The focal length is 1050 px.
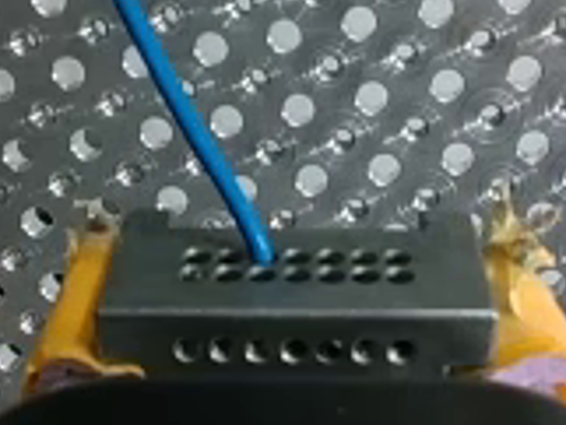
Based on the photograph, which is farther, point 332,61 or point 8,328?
point 8,328

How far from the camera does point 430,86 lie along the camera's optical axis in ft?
0.907

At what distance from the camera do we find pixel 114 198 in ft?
0.971

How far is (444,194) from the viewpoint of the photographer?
0.286m

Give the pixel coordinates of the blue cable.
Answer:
(131,12)

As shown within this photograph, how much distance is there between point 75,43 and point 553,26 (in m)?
0.126

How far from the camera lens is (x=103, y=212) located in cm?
29.2

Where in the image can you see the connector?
[286, 300]

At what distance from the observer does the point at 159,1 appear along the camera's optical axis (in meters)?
0.276

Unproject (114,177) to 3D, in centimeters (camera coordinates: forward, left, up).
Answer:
(29.4, 4.7, 1.0)

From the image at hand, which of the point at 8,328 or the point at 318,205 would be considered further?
the point at 8,328

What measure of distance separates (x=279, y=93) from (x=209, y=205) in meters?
0.038

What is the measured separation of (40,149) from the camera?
29.3cm

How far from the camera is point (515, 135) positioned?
278 mm

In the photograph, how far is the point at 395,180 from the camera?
28.6 cm

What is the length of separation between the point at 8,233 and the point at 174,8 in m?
0.082

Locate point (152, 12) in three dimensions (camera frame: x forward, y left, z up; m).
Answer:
(0.277, 0.034, 0.053)

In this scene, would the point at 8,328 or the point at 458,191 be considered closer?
the point at 458,191
